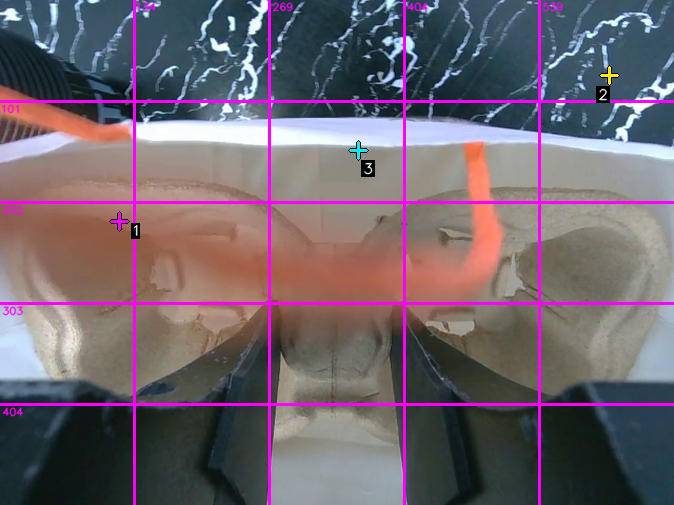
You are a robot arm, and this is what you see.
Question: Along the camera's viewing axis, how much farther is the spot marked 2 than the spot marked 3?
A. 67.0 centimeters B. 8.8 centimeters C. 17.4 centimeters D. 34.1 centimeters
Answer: C

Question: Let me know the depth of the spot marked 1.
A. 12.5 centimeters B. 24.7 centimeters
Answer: A

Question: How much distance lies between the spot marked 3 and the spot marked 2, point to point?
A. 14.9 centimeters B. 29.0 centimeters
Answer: B

